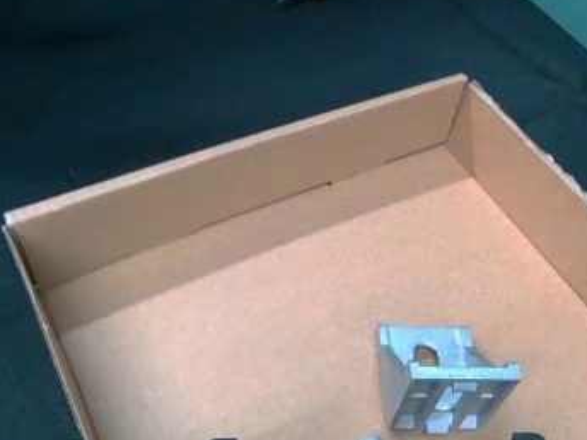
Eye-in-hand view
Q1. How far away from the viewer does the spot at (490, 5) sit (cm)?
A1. roughly 41.0 centimeters

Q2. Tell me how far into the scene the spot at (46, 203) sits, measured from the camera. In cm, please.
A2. roughly 23.3 centimeters

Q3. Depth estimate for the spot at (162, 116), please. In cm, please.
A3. roughly 32.1 centimeters

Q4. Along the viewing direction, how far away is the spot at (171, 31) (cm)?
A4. roughly 36.3 centimeters

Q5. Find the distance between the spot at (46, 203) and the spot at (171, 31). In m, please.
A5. roughly 0.162 meters

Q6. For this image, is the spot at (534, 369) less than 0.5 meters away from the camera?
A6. yep

